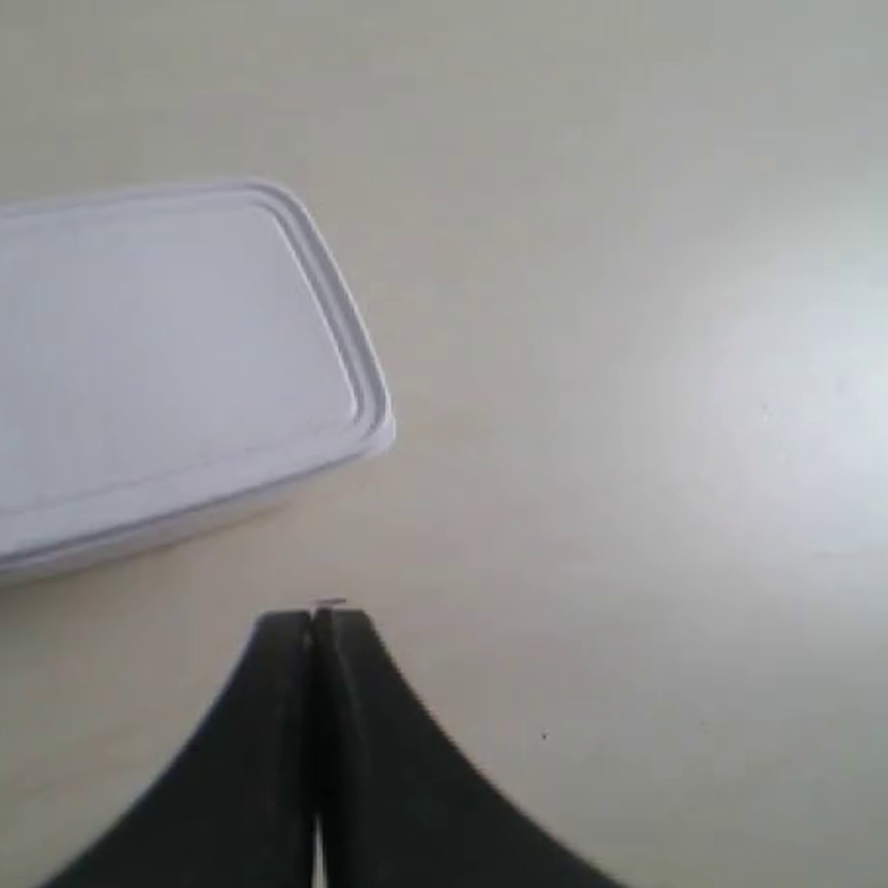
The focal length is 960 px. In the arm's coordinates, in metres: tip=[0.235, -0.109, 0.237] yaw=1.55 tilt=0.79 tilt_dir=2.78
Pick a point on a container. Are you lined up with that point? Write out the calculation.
Container: at (102, 374)
Where the gripper would land if lowered vertically: (78, 767)
Gap right in the image ≈ -0.010 m, ignoring height (the point only appears right of the landing spot because of the viewpoint)
Gap up in the image ≈ 0.129 m
Image right, in the arm's axes = (cos(yaw), sin(yaw)) = (cos(1.55), sin(1.55)) = (0.021, 1.000)
Image up, in the arm's axes = (-sin(yaw), cos(yaw)) = (-1.000, 0.021)
Move = gap right × image right + gap up × image up = -0.010 × (0.021, 1.000) + 0.129 × (-1.000, 0.021) = (-0.129, -0.007) m
New position = tip + move = (0.235, -0.109) + (-0.129, -0.007) = (0.106, -0.116) m
Length of the move = √((-0.129)² + (-0.007)²) = 0.129 m
Lined up (within 0.02 m)? 0.129 ≥ 0.02, so no
